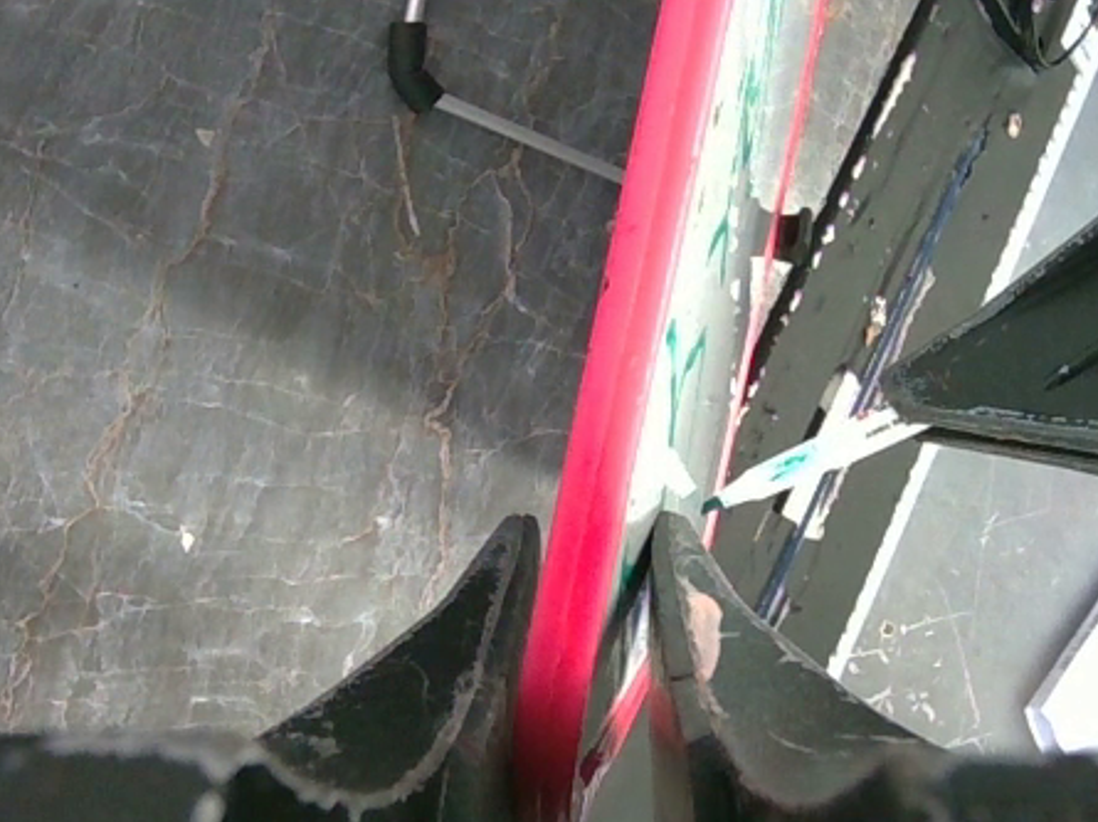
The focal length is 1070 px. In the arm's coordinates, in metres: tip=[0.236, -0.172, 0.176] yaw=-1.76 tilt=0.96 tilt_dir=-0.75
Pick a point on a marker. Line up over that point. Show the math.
Marker: at (859, 438)
Going straight down, the gripper lands at: (205, 415)
Offset right in the image ≈ 0.120 m
Offset up in the image ≈ -0.003 m
Image right, in the arm's axes = (cos(yaw), sin(yaw)) = (cos(-1.76), sin(-1.76)) = (-0.188, -0.982)
Image up, in the arm's axes = (-sin(yaw), cos(yaw)) = (0.982, -0.188)
Move = offset right × image right + offset up × image up = 0.120 × (-0.188, -0.982) + (-0.003) × (0.982, -0.188) = (-0.026, -0.117) m
Target = tip + move = (0.236, -0.172) + (-0.026, -0.117) = (0.210, -0.289) m
Length of the move = √((-0.026)² + (-0.117)²) = 0.120 m
Already lined up (within 0.02 m)? 0.120 ≥ 0.02, so no
